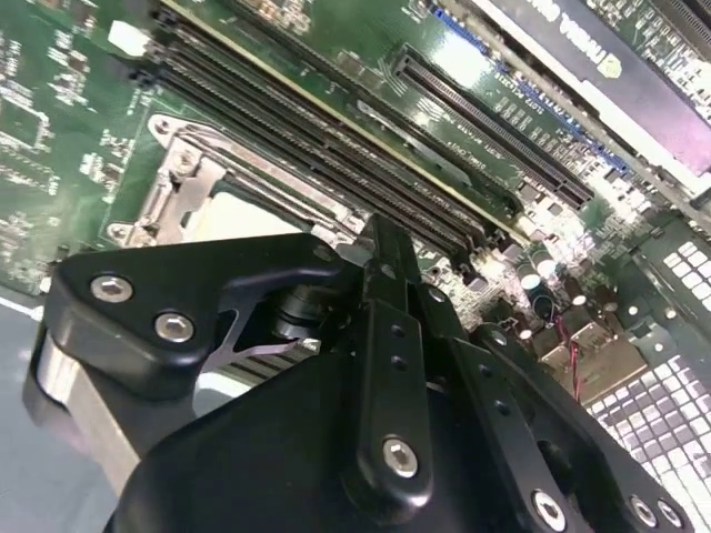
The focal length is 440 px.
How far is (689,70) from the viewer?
14.8 centimetres

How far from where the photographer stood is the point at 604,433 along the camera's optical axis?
9.3cm

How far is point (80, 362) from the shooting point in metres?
0.068

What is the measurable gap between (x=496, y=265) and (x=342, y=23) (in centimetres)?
10.5

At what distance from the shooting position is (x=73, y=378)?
0.227ft

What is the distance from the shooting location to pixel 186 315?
0.242ft

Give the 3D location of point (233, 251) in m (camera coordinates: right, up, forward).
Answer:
(-0.026, 0.003, 0.096)

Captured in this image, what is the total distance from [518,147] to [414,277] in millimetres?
65

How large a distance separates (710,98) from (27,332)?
300 mm

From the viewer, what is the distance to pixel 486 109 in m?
0.152

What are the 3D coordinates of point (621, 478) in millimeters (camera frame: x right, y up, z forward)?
(50, -40, 81)

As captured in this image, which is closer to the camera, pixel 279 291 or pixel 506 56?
pixel 506 56

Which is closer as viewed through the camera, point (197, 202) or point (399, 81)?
point (399, 81)

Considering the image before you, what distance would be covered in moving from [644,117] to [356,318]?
2.87 inches

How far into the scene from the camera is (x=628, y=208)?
0.181m

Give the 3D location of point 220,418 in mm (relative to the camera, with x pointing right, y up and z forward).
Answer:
(-20, -23, 64)

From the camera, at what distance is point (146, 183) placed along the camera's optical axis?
0.179 metres

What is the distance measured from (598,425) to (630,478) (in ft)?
0.046

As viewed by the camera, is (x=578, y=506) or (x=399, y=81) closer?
(x=578, y=506)

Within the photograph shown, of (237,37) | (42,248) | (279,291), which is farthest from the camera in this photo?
(42,248)

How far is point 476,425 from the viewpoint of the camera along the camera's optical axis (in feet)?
0.256

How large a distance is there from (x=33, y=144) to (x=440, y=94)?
156mm

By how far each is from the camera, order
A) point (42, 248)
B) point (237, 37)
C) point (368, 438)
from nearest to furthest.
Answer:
point (368, 438) < point (237, 37) < point (42, 248)
